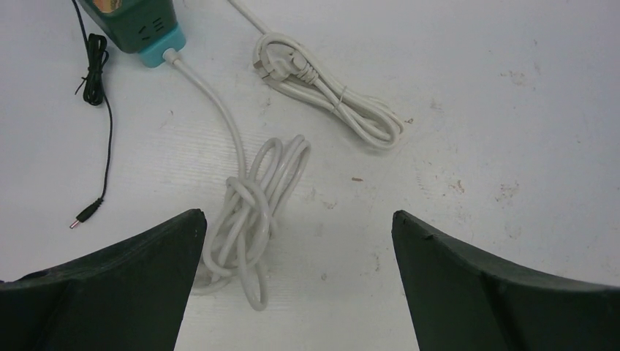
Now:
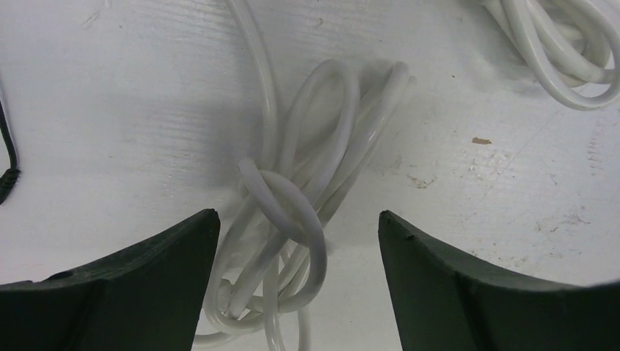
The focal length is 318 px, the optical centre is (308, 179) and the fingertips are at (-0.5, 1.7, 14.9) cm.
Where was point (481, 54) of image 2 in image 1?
[343, 136]
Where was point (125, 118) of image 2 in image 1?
[167, 170]
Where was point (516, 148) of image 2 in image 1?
[377, 183]
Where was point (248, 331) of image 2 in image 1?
[233, 274]
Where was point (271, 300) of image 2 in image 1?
[241, 255]
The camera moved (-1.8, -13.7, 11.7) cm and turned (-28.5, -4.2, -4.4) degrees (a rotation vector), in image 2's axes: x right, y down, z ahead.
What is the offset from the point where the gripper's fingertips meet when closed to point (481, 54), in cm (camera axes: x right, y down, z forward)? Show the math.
Match in image 1: (343, 136)
Lens distortion: small
Corrected for the turn = (343, 136) rotated by (28.5, 4.2, 4.4) degrees = (389, -51)
Disparity in y = -51 - 54 = -105 px
Pixels from centre = -51 - 179 = -230 px
Depth = (focal length × move down - pixels from centre × move ahead) / disparity = (318 × (-13.7) - (-230) × 11.7) / (-105) = (-4356.6 - (-2691)) / (-105) = -1665.6 / (-105) = 15.9 cm
Right of the camera ≈ 8.8 cm
Down from the camera ≈ -6.3 cm
From the fingertips = (right, down, depth) - fingertips = (8.8, -6.3, 15.9) - (-0.5, 1.7, 14.9) = (9.3, -8.0, 1.0) cm
Is that point where the fingertips would close? no
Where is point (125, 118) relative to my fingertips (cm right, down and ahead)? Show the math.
Match in image 1: (167, 170)
Lens distortion: small
Corrected for the turn = (167, 170) rotated by (28.5, 4.2, 4.4) degrees = (182, -14)
Disparity in y = -14 - 118 = -132 px
Pixels from centre = -14 - 179 = -193 px
Depth = (focal length × move down - pixels from centre × move ahead) / disparity = (318 × (-13.7) - (-193) × 11.7) / (-132) = (-4356.6 - (-2258.1)) / (-132) = -2098.5 / (-132) = 15.9 cm
Right of the camera ≈ -9.3 cm
Down from the camera ≈ -3.1 cm
From the fingertips = (right, down, depth) - fingertips = (-9.3, -3.1, 15.9) - (-0.5, 1.7, 14.9) = (-8.8, -4.8, 1.0) cm
Is that point where the fingertips would close? no
